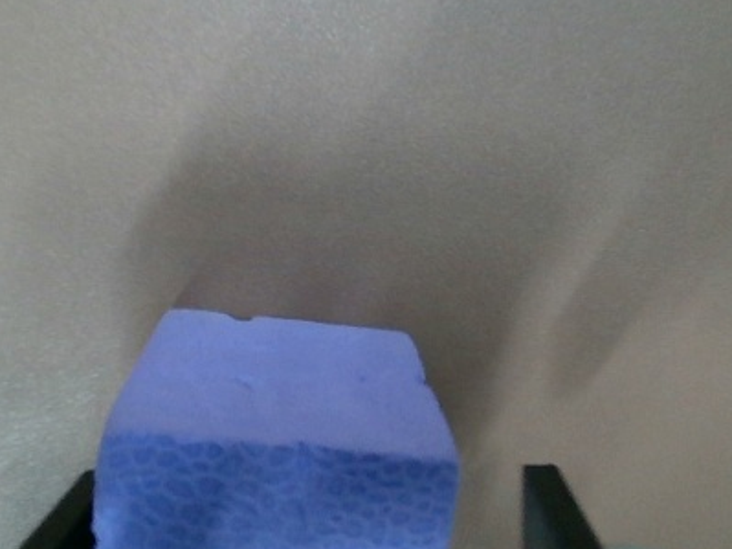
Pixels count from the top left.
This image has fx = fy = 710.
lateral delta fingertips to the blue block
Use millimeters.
left by 5 mm
